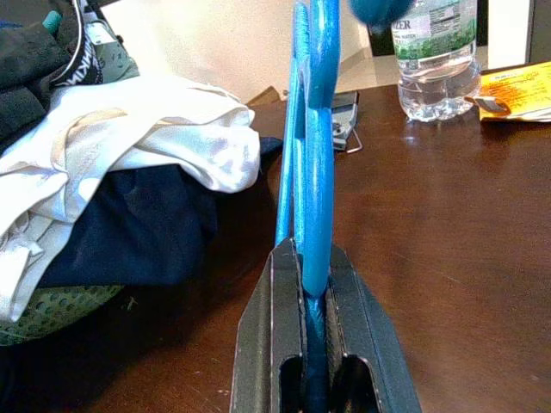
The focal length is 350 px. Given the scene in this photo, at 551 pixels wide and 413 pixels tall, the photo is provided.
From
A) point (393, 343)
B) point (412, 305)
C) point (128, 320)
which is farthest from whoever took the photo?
point (128, 320)

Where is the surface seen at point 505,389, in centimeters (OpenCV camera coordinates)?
(11.4, 9.4, 17.6)

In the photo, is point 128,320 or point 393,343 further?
point 128,320

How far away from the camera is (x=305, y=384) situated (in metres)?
0.071

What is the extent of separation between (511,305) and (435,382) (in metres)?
0.069

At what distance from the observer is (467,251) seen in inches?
9.75

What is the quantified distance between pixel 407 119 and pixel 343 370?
1.360 ft

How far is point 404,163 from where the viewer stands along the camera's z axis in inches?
14.14

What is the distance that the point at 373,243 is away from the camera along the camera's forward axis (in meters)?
0.282

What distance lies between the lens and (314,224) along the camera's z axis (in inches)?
2.90

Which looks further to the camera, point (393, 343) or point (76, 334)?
point (76, 334)

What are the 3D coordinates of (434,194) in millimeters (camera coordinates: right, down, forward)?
(135, -7, 305)

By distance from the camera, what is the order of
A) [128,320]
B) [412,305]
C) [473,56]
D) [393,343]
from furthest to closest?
[473,56], [128,320], [412,305], [393,343]

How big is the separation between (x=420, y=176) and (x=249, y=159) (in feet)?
0.555

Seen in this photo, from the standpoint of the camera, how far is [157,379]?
243 mm

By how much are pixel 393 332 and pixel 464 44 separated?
15.02 inches

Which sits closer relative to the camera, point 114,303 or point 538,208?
point 538,208

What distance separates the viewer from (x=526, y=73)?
1.368 ft

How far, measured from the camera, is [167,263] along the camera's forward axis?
260 mm

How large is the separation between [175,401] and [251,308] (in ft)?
0.635

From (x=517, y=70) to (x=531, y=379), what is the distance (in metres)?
0.393

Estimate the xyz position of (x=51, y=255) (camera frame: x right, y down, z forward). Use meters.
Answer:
(-0.150, 0.035, 0.227)

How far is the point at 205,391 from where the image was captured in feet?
0.742
